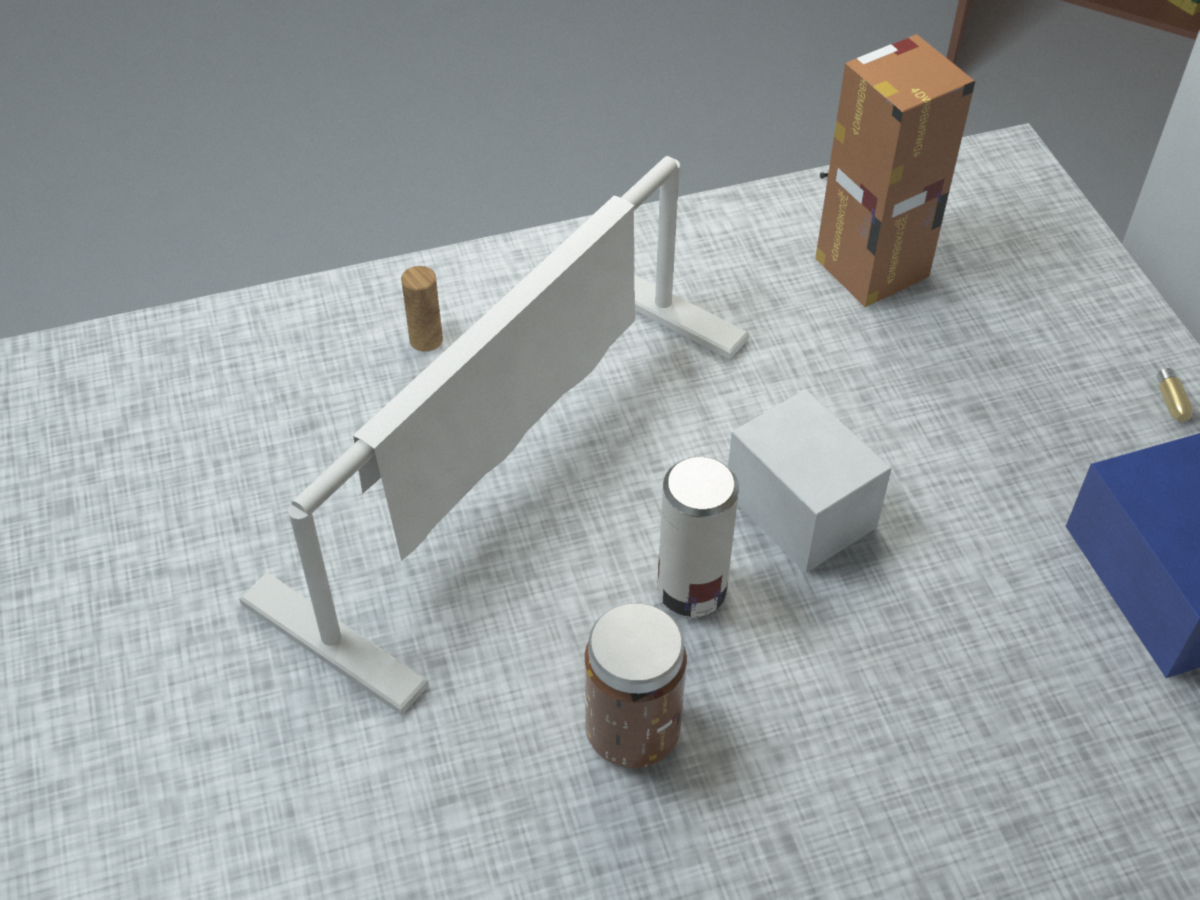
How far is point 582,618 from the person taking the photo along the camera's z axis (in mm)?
1145

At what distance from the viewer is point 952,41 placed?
8.999 feet

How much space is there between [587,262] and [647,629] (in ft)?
0.999

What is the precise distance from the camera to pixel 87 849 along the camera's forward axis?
1027 millimetres

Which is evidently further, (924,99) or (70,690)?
(924,99)

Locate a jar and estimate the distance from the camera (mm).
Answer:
(634, 685), 979 mm

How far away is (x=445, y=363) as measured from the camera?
42.12 inches

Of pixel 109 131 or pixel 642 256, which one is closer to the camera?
pixel 642 256

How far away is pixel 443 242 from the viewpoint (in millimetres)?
2567

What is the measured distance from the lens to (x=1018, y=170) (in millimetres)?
1471

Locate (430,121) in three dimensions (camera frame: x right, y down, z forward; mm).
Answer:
(-308, -597, 2769)

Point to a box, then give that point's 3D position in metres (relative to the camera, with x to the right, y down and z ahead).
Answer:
(807, 479), at (0.154, 0.022, 1.133)

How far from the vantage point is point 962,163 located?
1.477 metres

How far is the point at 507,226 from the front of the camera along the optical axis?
2.592m

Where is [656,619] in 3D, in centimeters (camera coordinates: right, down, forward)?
(3.7, 11.2, 100.7)

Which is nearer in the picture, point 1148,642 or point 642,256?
point 1148,642

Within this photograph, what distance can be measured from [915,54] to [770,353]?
27.3cm

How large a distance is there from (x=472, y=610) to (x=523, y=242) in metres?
0.404

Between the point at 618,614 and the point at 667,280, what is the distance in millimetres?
396
